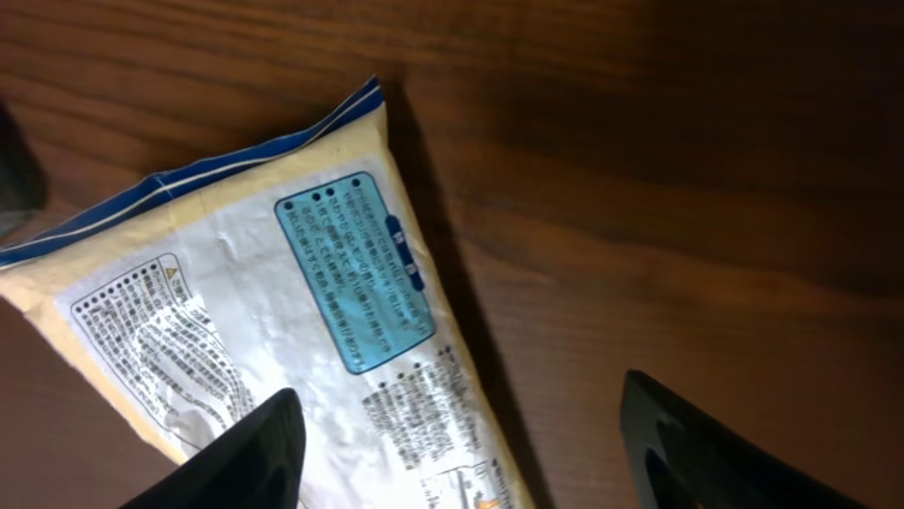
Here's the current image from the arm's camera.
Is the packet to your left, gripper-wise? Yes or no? yes
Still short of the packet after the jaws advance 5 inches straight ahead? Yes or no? no
